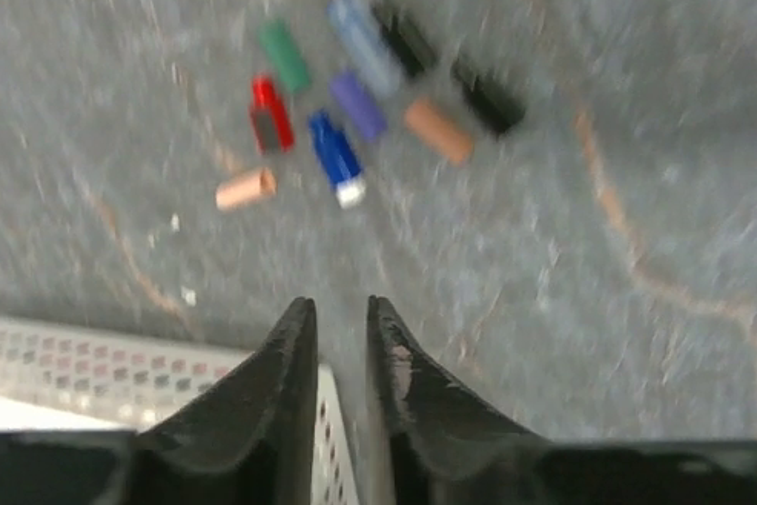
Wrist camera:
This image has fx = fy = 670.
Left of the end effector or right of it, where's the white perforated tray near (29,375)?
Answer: left
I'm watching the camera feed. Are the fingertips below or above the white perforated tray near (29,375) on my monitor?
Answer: above
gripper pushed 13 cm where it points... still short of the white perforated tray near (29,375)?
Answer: no
